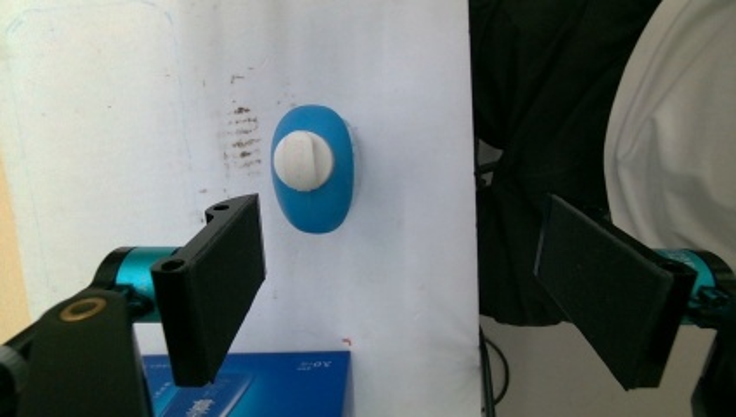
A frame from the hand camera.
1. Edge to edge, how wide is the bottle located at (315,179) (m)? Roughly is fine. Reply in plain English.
Width-wise, the bottle located at (315,179) comes in at 0.05 meters.
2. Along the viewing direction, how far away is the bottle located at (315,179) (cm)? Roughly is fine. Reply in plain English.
The range from the camera to the bottle located at (315,179) is 21 centimeters.
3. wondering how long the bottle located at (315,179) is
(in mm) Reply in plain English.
The longest visible dimension of the bottle located at (315,179) is 83 millimeters.
